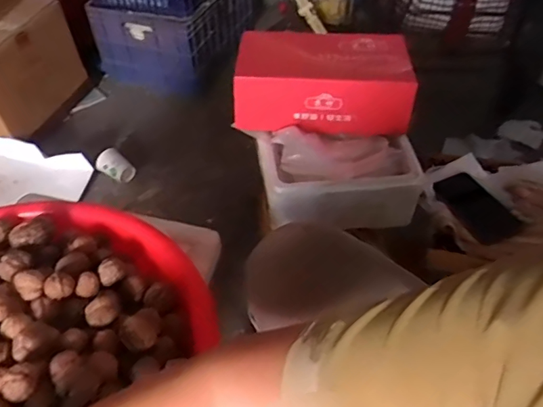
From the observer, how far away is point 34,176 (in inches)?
50.03

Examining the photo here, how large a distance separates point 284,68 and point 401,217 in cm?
31.0

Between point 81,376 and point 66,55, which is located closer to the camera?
point 81,376

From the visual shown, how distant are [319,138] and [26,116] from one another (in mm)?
897

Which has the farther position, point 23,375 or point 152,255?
point 152,255

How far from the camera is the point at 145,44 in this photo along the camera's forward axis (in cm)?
141.5

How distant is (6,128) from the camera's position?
1.257 meters

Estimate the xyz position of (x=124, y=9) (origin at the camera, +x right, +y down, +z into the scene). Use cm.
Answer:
(-40.8, -53.7, 135.3)

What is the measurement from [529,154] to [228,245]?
93.7 centimetres

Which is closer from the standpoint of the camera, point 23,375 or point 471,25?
point 23,375

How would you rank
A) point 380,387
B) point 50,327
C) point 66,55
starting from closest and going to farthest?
point 380,387, point 50,327, point 66,55

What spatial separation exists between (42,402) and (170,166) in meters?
1.058

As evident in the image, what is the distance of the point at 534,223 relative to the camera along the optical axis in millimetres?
840

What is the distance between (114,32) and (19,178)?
49.8cm

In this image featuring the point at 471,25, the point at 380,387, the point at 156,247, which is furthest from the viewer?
the point at 471,25

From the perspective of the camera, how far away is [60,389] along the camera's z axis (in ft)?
1.486

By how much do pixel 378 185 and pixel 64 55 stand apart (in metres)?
1.025

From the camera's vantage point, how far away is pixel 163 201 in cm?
128.8

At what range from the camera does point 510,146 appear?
1.431 m

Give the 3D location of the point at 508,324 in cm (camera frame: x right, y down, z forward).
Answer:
(10.0, 5.1, 20.6)

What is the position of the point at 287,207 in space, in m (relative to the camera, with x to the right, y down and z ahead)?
(0.024, 0.007, 0.737)

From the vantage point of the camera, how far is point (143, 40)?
1406 millimetres

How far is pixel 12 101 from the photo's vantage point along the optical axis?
1252mm
